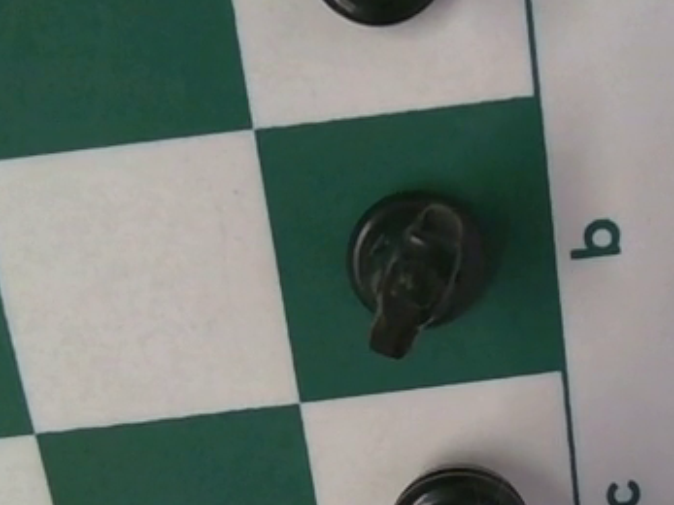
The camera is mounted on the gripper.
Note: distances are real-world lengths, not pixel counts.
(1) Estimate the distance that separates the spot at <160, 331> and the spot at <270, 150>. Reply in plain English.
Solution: Close to 1.1 in.
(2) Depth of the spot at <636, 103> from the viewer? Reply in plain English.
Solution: Roughly 4.2 in from the viewpoint.
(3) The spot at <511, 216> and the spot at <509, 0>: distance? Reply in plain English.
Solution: About 1.1 in.
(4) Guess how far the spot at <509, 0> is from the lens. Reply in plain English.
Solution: That's 4.2 in.
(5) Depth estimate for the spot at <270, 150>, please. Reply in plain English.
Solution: Somewhere near 4.4 in.
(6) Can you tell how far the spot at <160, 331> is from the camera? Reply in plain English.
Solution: Approximately 4.6 in.
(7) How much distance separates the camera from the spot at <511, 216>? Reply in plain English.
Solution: Around 4.3 in.
